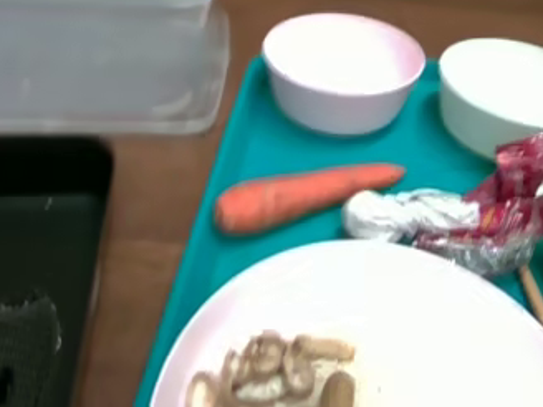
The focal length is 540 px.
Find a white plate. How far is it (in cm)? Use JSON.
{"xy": [461, 361], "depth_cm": 24.9}
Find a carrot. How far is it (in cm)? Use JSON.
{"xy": [262, 204], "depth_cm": 29.8}
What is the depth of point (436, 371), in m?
0.244
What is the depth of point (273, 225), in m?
0.306
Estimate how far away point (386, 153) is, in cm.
38.0
